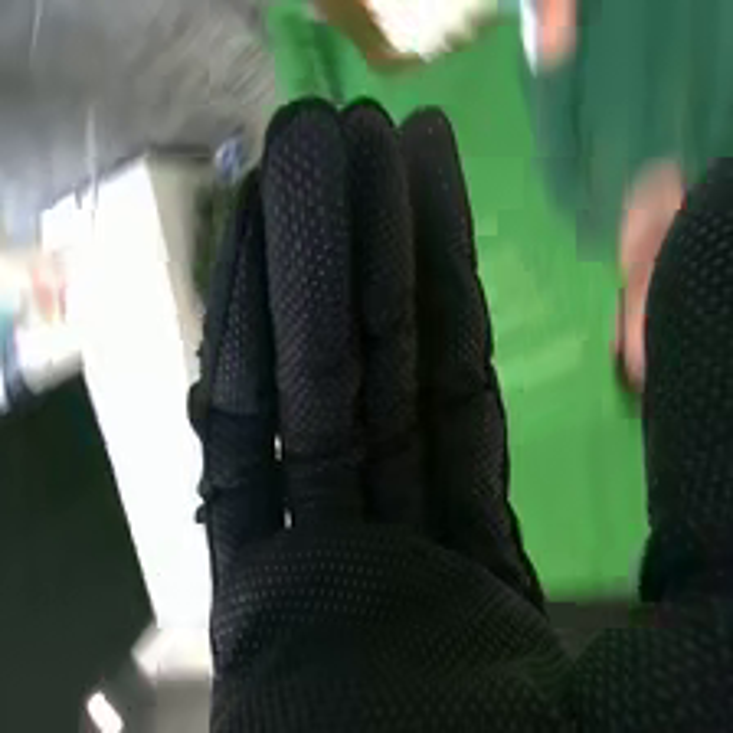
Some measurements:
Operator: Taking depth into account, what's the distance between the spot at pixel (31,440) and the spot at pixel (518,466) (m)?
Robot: The distance from the spot at pixel (31,440) to the spot at pixel (518,466) is 1.31 meters.
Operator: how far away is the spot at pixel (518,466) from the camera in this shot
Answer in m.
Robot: Seen from the camera, the spot at pixel (518,466) lies at a depth of 1.32 meters.
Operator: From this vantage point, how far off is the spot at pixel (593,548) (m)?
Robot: The spot at pixel (593,548) lies at roughly 1.34 meters from the camera.
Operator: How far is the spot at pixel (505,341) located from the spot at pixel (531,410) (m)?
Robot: Going straight from the spot at pixel (505,341) to the spot at pixel (531,410) covers 0.18 meters.
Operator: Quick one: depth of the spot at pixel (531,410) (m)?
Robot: The estimated depth of the spot at pixel (531,410) from the camera is 1.29 meters.
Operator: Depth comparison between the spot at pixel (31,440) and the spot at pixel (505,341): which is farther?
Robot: Ranking the spot at pixel (31,440) and the spot at pixel (505,341) by depth, the farther comes out as the spot at pixel (505,341).
